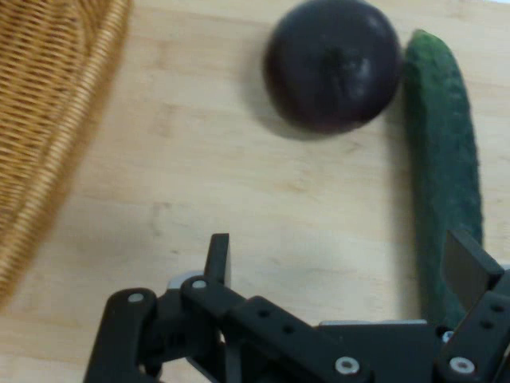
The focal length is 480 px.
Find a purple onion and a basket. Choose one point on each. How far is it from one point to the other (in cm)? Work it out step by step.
Purple onion: at (334, 65), depth ≈ 27.3 cm
Basket: at (48, 120), depth ≈ 31.4 cm
Difference across the image ≈ 18.0 cm
Depth difference = 31.4 - 27.3 = 4.1 cm
Straight-line distance = √(difference across the image² + depth difference²) = √(18.0² + 4.1²) = 18.5 cm
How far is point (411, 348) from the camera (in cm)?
10.9
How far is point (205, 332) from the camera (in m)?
0.13
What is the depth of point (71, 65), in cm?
32.6
